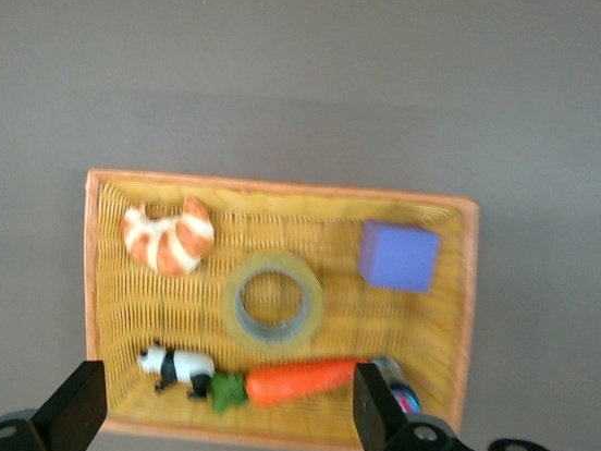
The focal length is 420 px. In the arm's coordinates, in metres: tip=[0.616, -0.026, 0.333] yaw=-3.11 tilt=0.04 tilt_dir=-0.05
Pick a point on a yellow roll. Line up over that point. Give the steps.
Yellow roll: at (250, 332)
Going straight down, the gripper lands at: (257, 264)
Gap right in the image ~ -0.009 m
Gap up in the image ~ -0.077 m
Image right, in the arm's axes = (cos(yaw), sin(yaw)) = (cos(-3.11), sin(-3.11)) = (-1.000, -0.032)
Image up, in the arm's axes = (-sin(yaw), cos(yaw)) = (0.032, -1.000)
Move = gap right * image right + gap up * image up = -0.009 * (-1.000, -0.032) + (-0.077) * (0.032, -1.000) = (0.007, 0.077) m
Goal = tip + move = (0.616, -0.026) + (0.007, 0.077) = (0.623, 0.051) m
Length of the move = sqrt(0.007**2 + 0.077**2) = 0.077 m
Lined up to begin with (within 0.02 m)? 0.077 >= 0.02, so no
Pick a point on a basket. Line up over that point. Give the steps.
Basket: at (135, 305)
Going straight down, the gripper lands at: (257, 264)
Gap right in the image ~ -0.149 m
Gap up in the image ~ -0.055 m
Image right, in the arm's axes = (cos(yaw), sin(yaw)) = (cos(-3.11), sin(-3.11)) = (-1.000, -0.032)
Image up, in the arm's axes = (-sin(yaw), cos(yaw)) = (0.032, -1.000)
Move = gap right * image right + gap up * image up = -0.149 * (-1.000, -0.032) + (-0.055) * (0.032, -1.000) = (0.147, 0.060) m
Goal = tip + move = (0.616, -0.026) + (0.147, 0.060) = (0.763, 0.034) m
Length of the move = sqrt(0.147**2 + 0.060**2) = 0.159 m
Lined up to begin with (within 0.02 m)? 0.159 >= 0.02, so no
